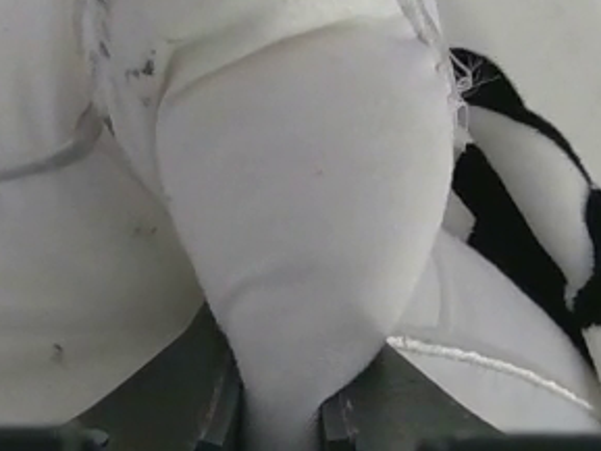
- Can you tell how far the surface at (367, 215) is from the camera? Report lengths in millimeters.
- 109 millimeters.
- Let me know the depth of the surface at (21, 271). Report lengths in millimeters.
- 229 millimeters.
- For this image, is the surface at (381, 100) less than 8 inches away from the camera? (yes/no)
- Yes.
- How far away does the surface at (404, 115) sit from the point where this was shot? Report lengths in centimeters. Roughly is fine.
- 11 centimeters.
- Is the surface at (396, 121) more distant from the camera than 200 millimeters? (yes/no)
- No.
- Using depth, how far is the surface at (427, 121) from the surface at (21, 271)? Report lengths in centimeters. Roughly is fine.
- 16 centimeters.
